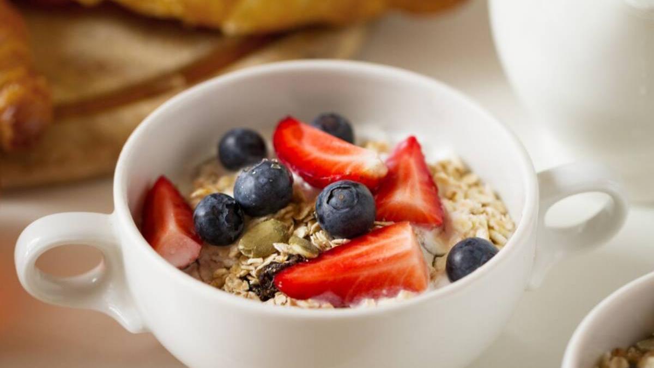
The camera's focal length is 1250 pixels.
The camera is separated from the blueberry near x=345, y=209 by 32.4 cm.
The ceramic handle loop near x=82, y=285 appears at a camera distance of 33.4 cm.
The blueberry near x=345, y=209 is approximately 1.6 cm in width.
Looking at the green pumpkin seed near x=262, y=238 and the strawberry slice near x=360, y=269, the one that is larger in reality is the strawberry slice.
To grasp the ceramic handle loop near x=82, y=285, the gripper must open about 2.7 cm.
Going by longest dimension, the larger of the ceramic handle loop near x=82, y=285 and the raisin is the ceramic handle loop.
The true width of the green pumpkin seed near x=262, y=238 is 0.9 cm.
